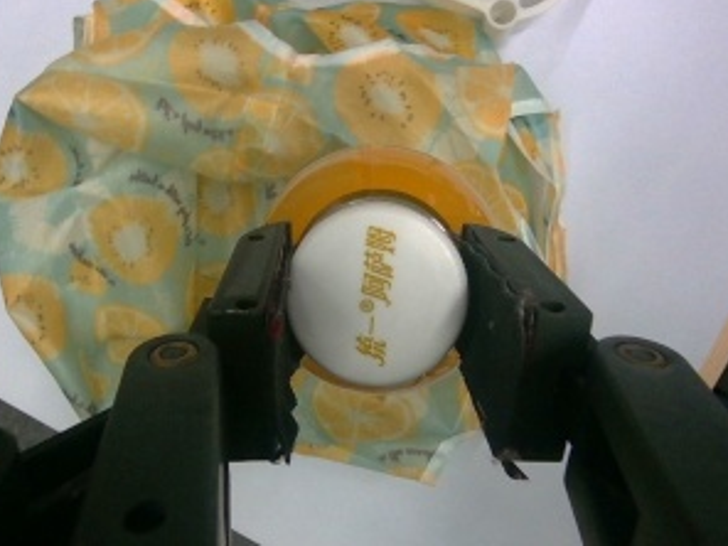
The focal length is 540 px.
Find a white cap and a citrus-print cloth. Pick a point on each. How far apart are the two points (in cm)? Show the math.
White cap: pixel (379, 281), depth ≈ 9.2 cm
Citrus-print cloth: pixel (217, 84), depth ≈ 24.1 cm
Gap in the image plane ≈ 10.0 cm
Depth gap = 24.1 - 9.2 = 14.9 cm
Distance = sqrt(gap in the image plane^2 + depth gap^2) = sqrt(10.0^2 + 14.9^2) = 17.9 cm
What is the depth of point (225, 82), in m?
0.240
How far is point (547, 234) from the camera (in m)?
0.265
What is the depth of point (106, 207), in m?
0.257
